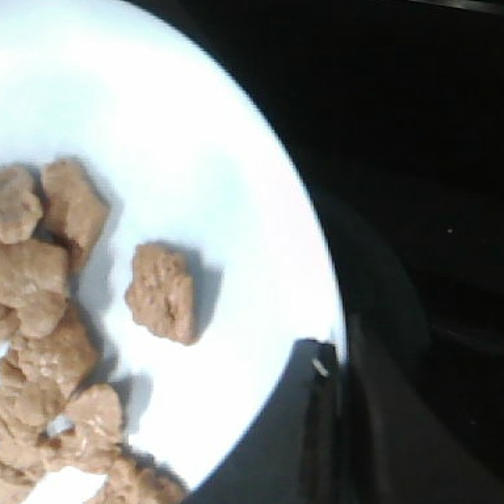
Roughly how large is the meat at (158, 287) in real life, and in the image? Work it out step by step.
Real span ≈ 1.9 cm
Opposite edges: (155, 244), (162, 336)
Span in the image = √((162 - 155)² + (336 - 244)²) = 92 px
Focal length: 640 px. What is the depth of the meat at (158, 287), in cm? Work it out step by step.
Depth = focal length · real span / span in the image = 640 · 1.9 / 92 = 13.2 cm
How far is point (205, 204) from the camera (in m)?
0.129
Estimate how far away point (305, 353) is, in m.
0.105
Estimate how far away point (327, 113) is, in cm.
19.5
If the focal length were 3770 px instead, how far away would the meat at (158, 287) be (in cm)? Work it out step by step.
Depth = focal length · real span / span in the image = 3770 · 1.9 / 92 = 77.9 cm
